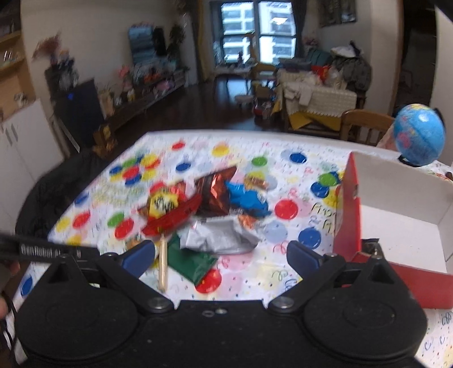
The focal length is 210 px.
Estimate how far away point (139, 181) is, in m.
0.456
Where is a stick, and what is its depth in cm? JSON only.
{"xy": [163, 266], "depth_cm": 27.8}
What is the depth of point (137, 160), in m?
0.531
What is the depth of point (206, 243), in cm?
28.8
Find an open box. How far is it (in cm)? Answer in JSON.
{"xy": [401, 214], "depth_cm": 30.8}
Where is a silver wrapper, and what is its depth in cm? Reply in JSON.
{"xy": [221, 236], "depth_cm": 29.4}
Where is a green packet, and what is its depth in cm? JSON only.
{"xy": [194, 261], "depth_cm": 28.7}
